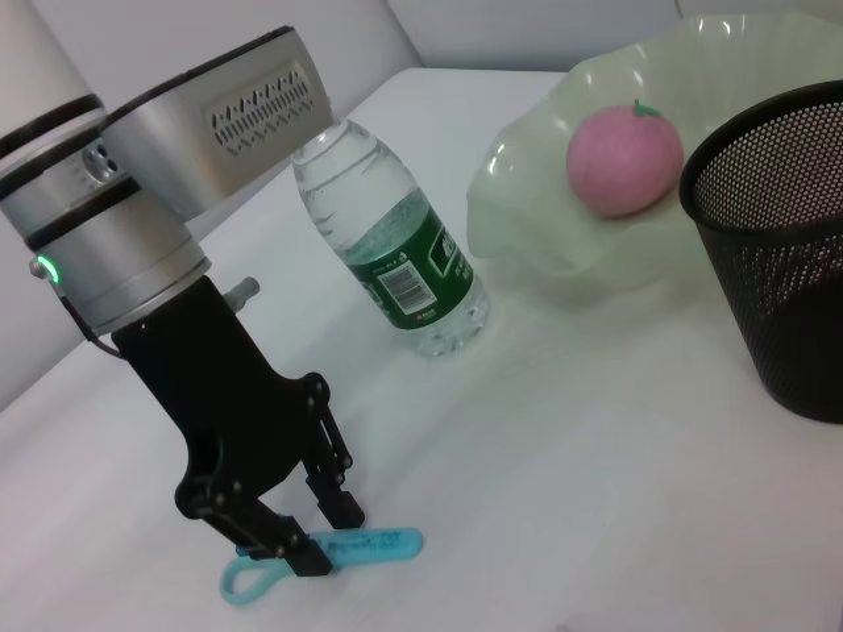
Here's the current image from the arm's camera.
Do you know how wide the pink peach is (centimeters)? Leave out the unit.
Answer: 6.5
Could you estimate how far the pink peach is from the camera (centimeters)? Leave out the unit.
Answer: 44.4
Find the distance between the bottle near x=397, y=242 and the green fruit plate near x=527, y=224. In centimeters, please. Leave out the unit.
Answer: 10.1
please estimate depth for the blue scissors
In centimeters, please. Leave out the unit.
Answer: 39.1
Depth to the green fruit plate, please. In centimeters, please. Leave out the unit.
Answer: 48.9
